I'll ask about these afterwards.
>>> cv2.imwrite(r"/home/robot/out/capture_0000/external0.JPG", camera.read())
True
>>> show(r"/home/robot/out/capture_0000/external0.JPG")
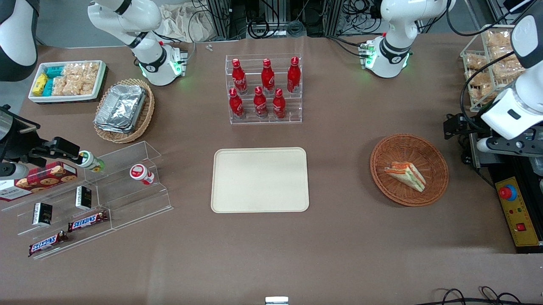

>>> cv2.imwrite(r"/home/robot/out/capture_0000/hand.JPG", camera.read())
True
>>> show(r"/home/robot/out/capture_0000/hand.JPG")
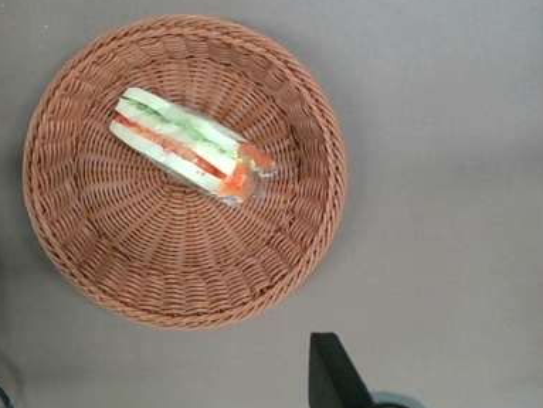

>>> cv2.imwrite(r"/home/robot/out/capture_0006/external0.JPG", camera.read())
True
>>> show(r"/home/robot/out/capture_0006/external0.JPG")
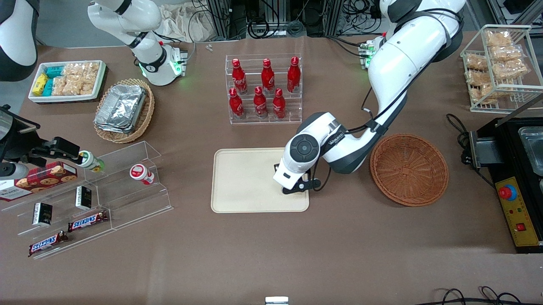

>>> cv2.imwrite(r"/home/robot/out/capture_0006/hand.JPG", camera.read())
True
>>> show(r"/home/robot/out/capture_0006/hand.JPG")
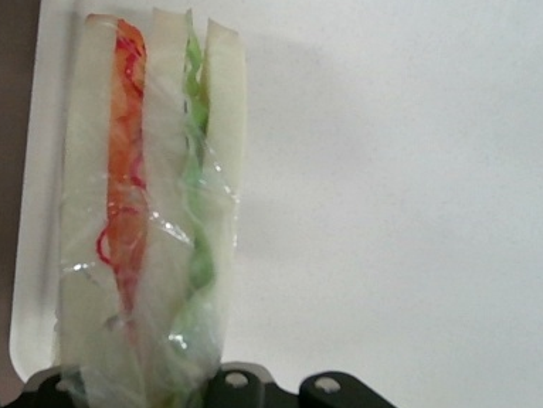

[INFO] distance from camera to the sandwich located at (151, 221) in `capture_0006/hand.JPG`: 13.9 cm.
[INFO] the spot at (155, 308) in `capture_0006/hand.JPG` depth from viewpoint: 13.0 cm.
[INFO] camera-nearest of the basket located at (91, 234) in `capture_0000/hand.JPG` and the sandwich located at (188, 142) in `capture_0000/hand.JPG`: The sandwich.
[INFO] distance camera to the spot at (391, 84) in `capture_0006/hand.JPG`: 24.4 cm.
